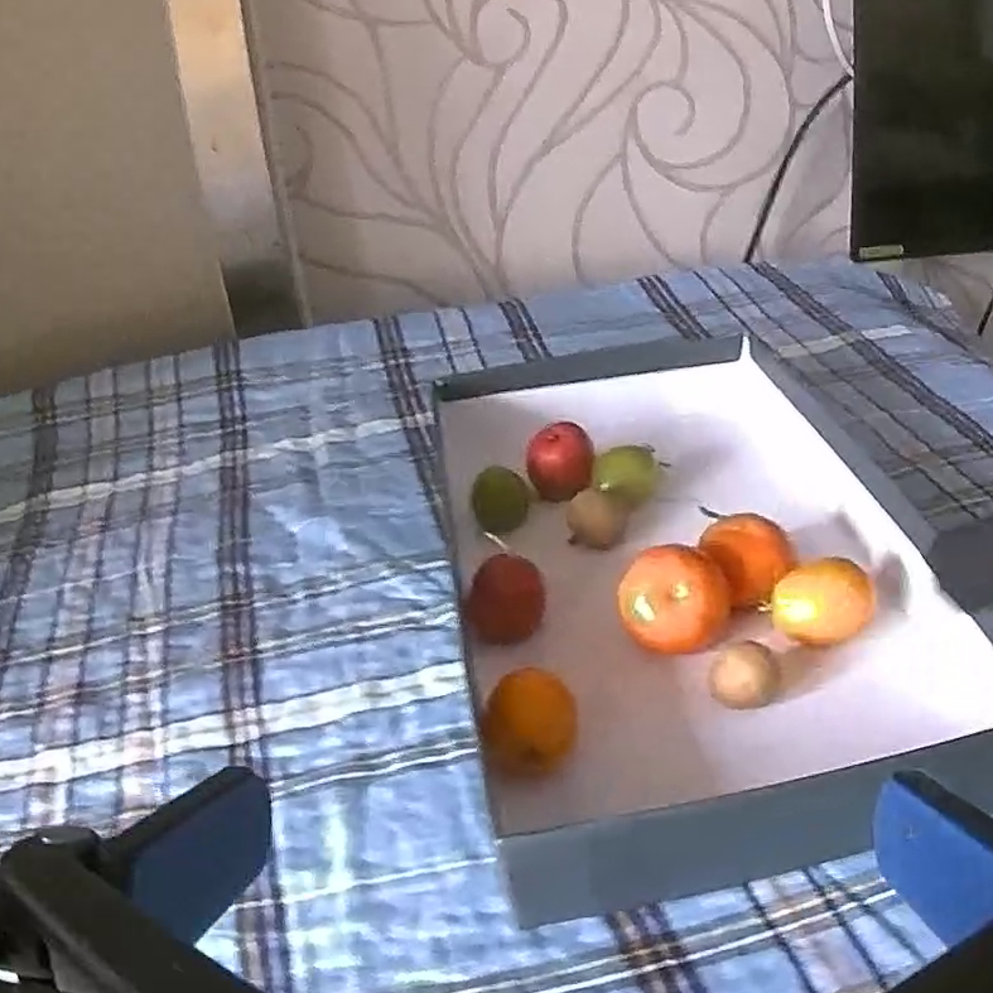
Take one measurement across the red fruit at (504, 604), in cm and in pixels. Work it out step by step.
Physical size ≈ 3.4 cm
Edges: (492, 642), (520, 557)
Size in the image = √((520 − 492)² + (642 − 557)²) = 89 px
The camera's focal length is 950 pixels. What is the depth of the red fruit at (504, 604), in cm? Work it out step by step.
Depth = focal length × physical size / size in the image = 950 × 3.4 / 89 = 36.3 cm
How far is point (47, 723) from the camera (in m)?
0.347
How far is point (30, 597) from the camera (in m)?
0.421
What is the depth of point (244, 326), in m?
0.669
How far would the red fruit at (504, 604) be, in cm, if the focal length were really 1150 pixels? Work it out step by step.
Depth = focal length × physical size / size in the image = 1150 × 3.4 / 89 = 43.9 cm
